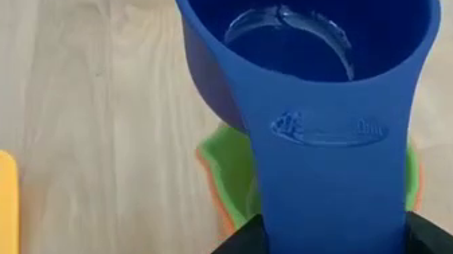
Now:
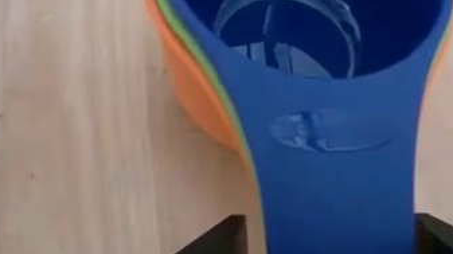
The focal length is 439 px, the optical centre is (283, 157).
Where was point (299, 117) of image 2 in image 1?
moved
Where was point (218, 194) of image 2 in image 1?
out of view
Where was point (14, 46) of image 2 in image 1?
[122, 226]
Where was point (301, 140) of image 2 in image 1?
moved
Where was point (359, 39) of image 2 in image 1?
moved
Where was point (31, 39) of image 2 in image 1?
[134, 219]
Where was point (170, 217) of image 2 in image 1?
out of view
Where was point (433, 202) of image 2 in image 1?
out of view
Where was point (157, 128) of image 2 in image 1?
out of view
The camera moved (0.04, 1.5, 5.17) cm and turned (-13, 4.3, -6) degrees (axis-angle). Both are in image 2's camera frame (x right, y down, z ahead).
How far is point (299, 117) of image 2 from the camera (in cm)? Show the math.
Match in image 1: it moved, so can't triangulate
Depth by eye ≈ 8.8 cm
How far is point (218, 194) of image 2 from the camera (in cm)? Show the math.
Match in image 1: out of view, so can't triangulate
Depth by eye ≈ 14.1 cm
